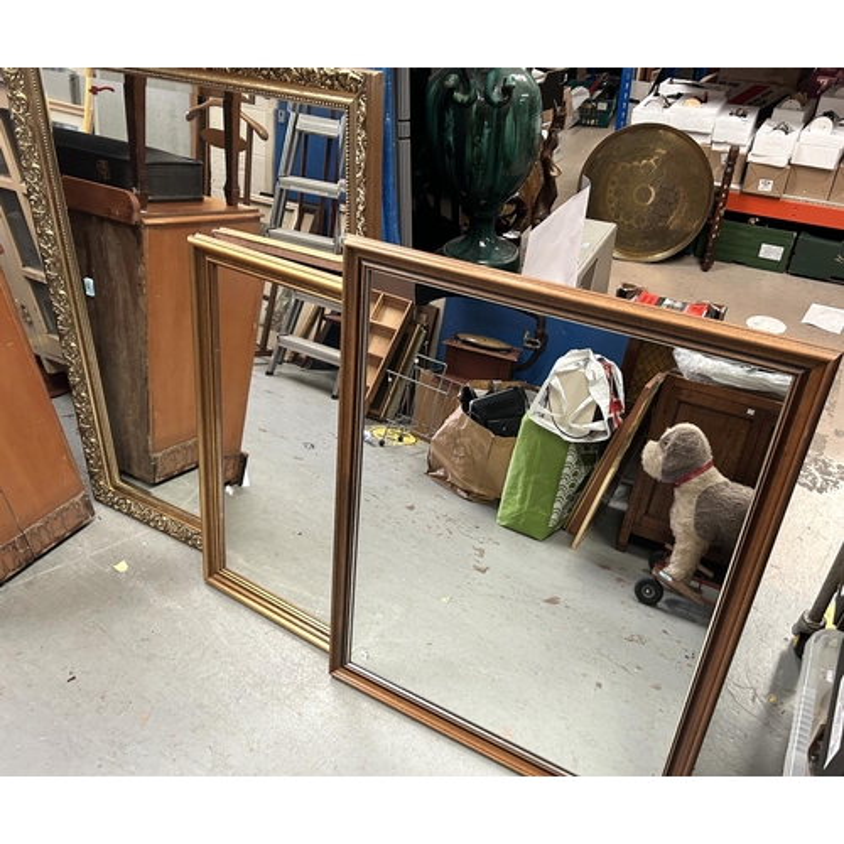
How about the green ceramic vase, does it exceed 0.6m across?
=> no
i wonder if the brass charger plate is wider than 0.4m
=> yes
What is the true length of the green storage box seen at 752,245, not its size in pixels? Tell me briefly.
=> close to 0.42m
